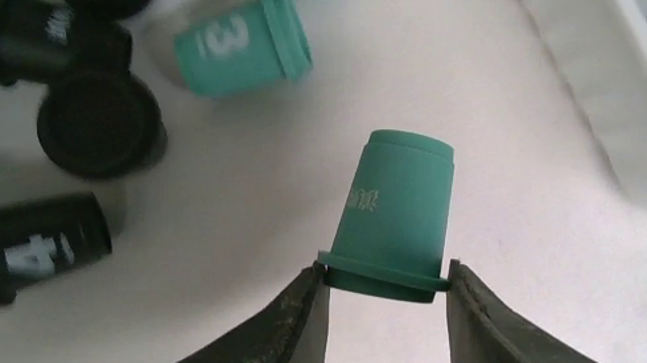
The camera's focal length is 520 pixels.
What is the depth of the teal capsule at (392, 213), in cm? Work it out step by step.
True size ~ 4.2 cm
Endpoints: (378, 295), (406, 133)
Size in the image = sqrt((406 - 378)**2 + (295 - 133)**2) = 164 px
Distance = focal length * true size / size in the image = 520 * 4.2 / 164 = 13.3 cm
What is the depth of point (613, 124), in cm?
19.2
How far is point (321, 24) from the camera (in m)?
0.203
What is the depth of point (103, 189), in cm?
19.1
